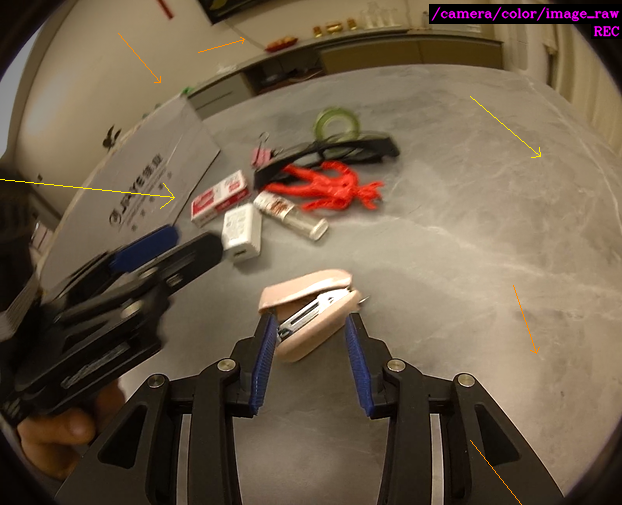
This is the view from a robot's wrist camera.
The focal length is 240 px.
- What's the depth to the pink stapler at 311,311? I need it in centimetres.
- 12.9 centimetres.
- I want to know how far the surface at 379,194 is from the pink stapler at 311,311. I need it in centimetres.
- 11.5 centimetres.
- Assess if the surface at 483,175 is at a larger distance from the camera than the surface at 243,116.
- Nope.
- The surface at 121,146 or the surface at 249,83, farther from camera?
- The surface at 249,83.
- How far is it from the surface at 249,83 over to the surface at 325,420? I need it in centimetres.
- 165.6 centimetres.
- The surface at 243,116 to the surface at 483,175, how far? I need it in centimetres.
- 43.0 centimetres.
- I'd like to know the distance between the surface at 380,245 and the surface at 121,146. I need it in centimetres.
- 28.4 centimetres.
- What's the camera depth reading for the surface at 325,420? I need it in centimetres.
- 11.5 centimetres.
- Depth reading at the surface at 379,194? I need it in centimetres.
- 18.7 centimetres.
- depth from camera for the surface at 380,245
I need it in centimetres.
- 16.2 centimetres.
